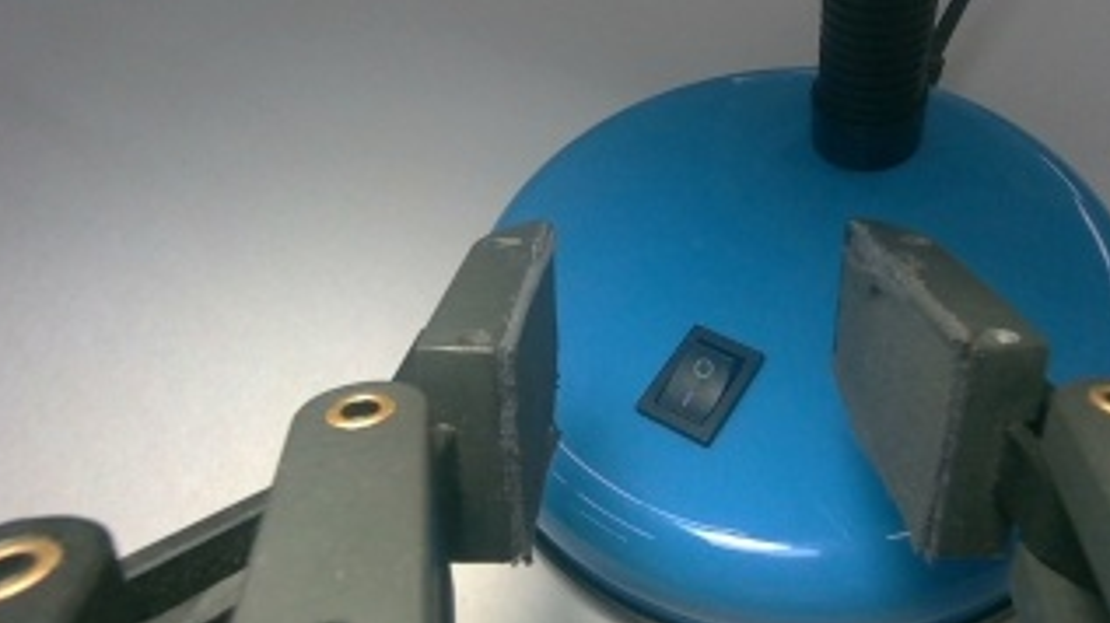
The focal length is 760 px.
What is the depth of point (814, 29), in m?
0.240
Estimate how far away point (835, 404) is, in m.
0.132
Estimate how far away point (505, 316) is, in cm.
8.3
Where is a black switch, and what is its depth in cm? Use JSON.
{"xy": [698, 386], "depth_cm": 13.6}
